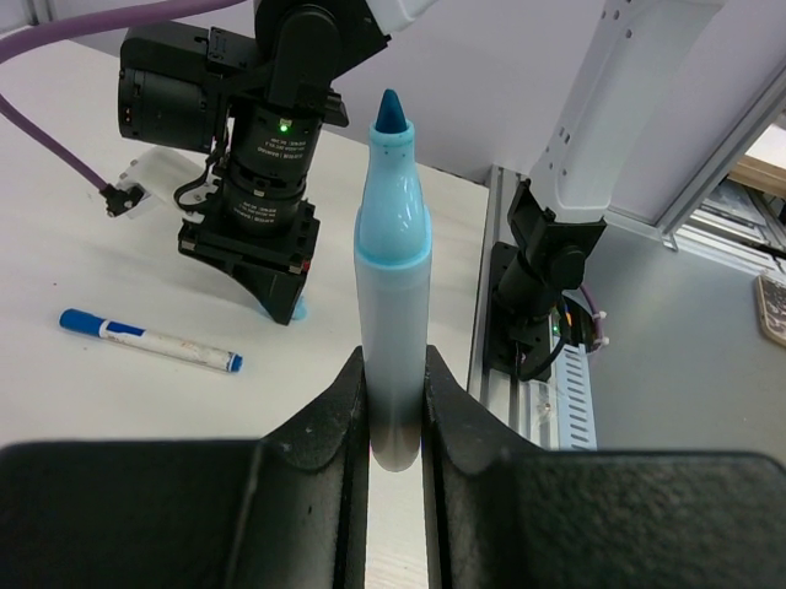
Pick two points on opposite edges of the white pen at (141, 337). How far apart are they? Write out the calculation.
Actual size ≈ 14.6 cm
Endpoints: (60, 316), (241, 364)
Size in the image = √((241 - 60)² + (364 - 316)²) = 187 px
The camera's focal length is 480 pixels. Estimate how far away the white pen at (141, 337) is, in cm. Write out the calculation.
Depth = focal length · actual size / size in the image = 480 · 14.6 / 187 = 37.5 cm
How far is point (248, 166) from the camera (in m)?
0.320
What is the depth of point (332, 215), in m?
0.576
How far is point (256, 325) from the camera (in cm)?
43.8
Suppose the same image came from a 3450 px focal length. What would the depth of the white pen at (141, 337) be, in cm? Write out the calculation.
Depth = focal length · actual size / size in the image = 3450 · 14.6 / 187 = 269.4 cm
